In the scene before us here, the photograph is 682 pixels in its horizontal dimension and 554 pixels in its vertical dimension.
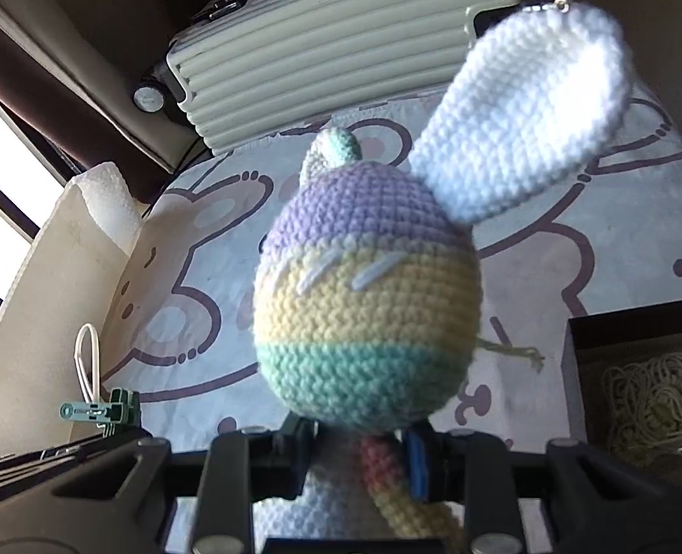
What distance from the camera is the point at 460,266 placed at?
9.6 cm

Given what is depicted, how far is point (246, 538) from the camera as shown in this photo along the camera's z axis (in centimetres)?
5.7

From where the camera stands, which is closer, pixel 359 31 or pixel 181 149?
pixel 359 31

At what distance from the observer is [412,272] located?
0.300 ft

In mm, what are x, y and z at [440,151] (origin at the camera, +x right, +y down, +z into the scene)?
(21, -27, 98)

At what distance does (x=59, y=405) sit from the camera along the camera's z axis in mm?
494

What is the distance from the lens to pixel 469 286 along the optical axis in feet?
0.32

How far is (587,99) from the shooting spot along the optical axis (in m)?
0.08

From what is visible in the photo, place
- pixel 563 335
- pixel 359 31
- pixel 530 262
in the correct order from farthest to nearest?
pixel 359 31, pixel 530 262, pixel 563 335

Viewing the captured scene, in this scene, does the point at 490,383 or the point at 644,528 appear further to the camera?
the point at 490,383

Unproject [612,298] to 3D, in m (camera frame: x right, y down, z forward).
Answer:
(0.212, 0.016, 0.328)

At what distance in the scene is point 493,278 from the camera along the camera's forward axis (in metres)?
0.38

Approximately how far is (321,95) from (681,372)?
1.713 feet

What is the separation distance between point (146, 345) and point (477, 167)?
50.4 cm

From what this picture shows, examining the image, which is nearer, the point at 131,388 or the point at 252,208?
the point at 131,388

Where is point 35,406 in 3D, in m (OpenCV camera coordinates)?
(-0.359, 0.146, 0.456)

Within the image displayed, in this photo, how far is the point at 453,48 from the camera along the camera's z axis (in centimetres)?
52.0

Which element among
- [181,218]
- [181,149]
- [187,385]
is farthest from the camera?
[181,149]

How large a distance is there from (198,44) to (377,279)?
0.58 metres

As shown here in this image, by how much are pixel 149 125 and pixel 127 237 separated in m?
0.17

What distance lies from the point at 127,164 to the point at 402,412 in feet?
2.31

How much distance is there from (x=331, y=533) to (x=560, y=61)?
4.45 inches

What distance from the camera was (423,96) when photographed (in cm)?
55.3
